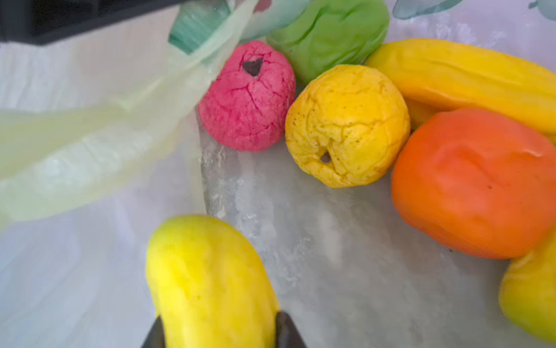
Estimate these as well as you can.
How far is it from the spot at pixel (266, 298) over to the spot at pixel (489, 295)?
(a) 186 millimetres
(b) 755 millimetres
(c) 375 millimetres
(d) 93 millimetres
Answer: a
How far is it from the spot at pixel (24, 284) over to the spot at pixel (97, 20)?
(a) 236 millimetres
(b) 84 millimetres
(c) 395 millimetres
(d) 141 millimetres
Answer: a
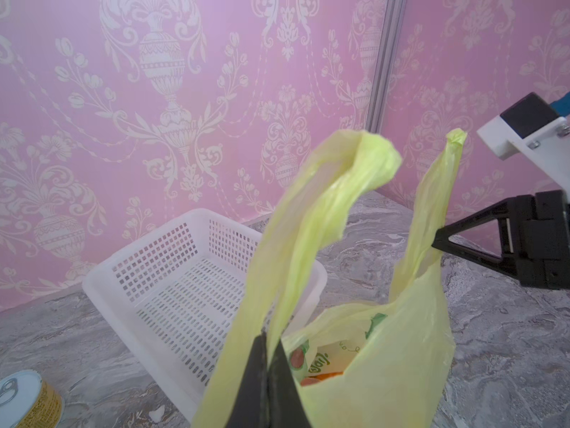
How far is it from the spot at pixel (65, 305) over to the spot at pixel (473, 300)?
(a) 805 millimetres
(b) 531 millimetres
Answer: a
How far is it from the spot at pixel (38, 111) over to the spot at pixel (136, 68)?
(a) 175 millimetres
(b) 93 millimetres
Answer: a
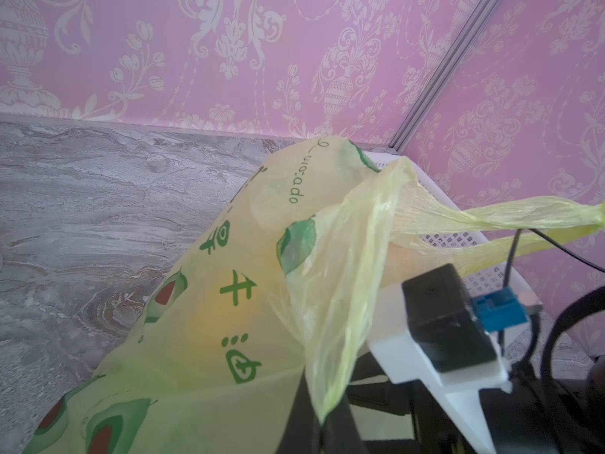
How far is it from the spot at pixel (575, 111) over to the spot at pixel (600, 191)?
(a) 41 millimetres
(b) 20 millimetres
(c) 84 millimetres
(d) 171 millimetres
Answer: d
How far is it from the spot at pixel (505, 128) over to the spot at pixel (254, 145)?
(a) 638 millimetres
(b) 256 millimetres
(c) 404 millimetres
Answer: a
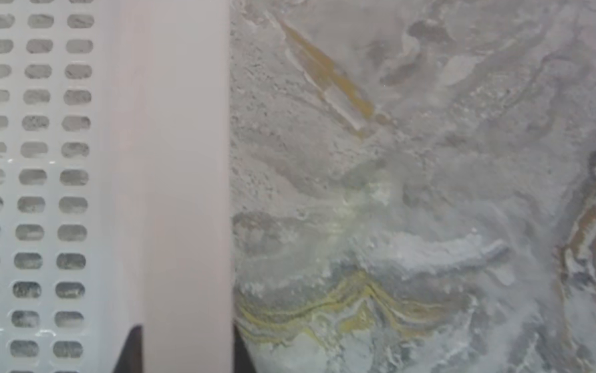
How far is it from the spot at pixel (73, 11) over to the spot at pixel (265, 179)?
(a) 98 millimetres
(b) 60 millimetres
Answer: a
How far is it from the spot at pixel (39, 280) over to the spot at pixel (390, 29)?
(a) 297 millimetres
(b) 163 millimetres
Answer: b
